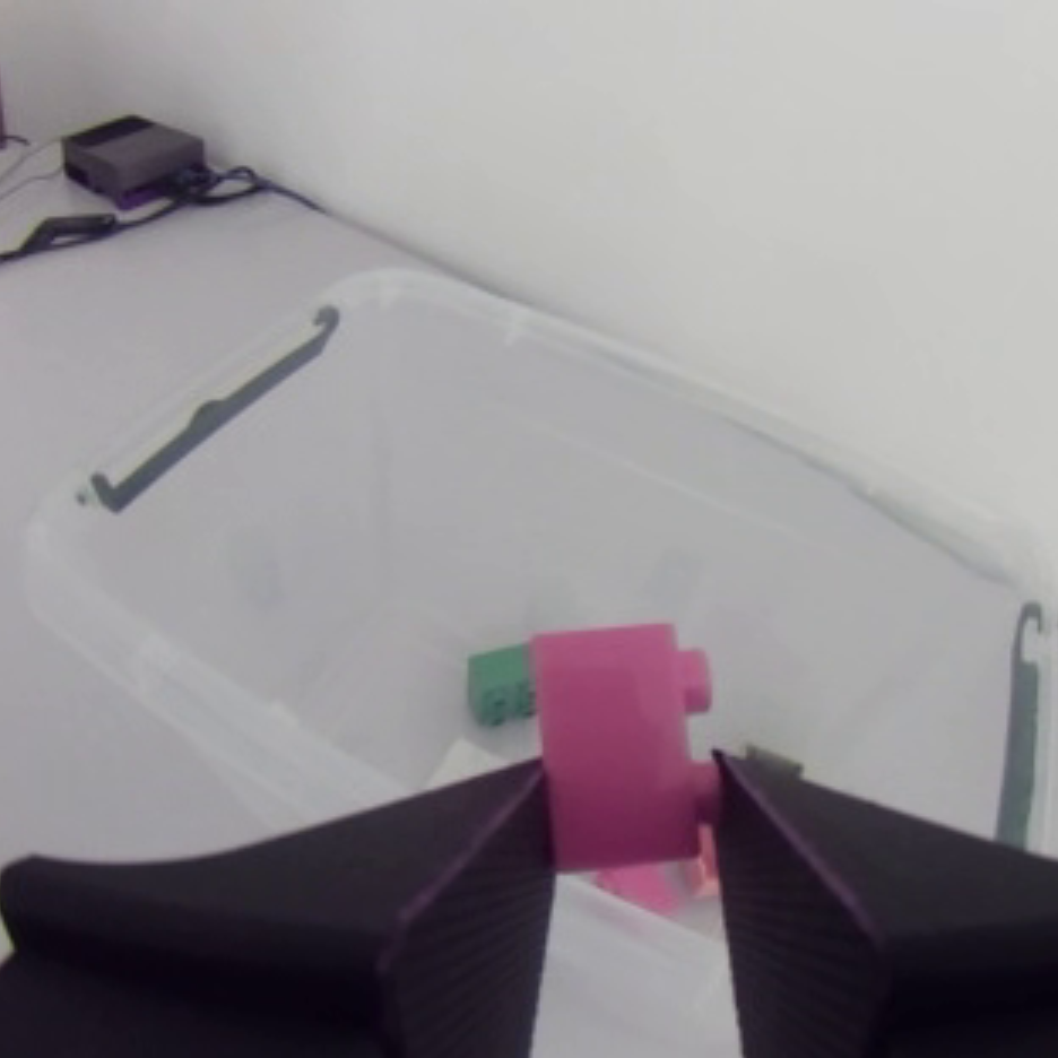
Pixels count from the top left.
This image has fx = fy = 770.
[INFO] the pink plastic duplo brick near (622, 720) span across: 18 mm
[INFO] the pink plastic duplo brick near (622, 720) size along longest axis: 31 mm
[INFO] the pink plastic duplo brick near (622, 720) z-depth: 95 mm
